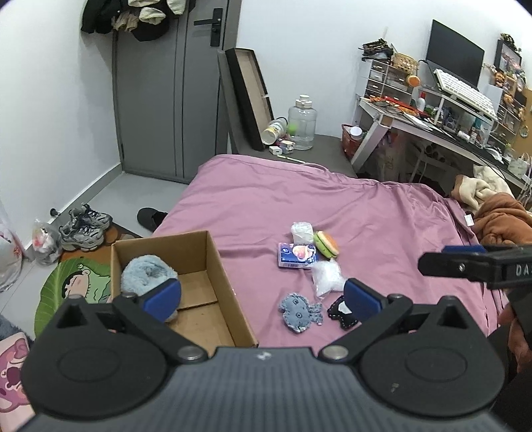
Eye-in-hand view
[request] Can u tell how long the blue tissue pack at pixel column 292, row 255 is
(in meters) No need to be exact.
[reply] It's about 0.07 meters long.
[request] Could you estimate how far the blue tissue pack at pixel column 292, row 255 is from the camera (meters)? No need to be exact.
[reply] It's roughly 0.46 meters from the lens.
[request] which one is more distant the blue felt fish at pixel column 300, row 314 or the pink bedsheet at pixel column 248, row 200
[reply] The more distant is the pink bedsheet.
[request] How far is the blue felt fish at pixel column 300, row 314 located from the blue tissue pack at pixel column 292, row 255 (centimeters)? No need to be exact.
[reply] Roughly 12 centimeters in a straight line.
